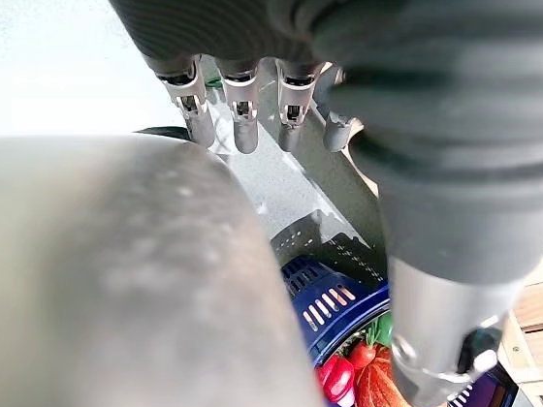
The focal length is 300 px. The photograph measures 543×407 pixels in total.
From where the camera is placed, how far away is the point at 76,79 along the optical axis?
582mm

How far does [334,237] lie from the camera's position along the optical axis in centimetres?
78.9

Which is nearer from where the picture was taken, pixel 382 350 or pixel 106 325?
pixel 106 325

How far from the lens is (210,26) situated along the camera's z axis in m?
0.06

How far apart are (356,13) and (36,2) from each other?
73.4 centimetres

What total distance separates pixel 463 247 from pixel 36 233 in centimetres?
14.7

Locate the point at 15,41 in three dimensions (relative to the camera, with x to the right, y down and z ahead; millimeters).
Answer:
(-455, -289, 546)

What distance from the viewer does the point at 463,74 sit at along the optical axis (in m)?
0.04

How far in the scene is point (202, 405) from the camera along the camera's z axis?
11.1cm

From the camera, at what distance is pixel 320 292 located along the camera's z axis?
1.676 ft

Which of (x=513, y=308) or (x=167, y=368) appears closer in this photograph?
(x=167, y=368)

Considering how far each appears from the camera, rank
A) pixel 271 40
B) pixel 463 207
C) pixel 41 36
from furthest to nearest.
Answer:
pixel 41 36
pixel 271 40
pixel 463 207

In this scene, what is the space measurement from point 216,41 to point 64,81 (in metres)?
0.66

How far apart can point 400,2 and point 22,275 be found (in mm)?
136

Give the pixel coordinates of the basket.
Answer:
(327, 302)

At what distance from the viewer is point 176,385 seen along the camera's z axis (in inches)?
4.32

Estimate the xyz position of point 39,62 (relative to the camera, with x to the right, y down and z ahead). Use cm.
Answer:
(-42.4, -25.7, 56.2)

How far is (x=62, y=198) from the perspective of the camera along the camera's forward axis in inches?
5.56
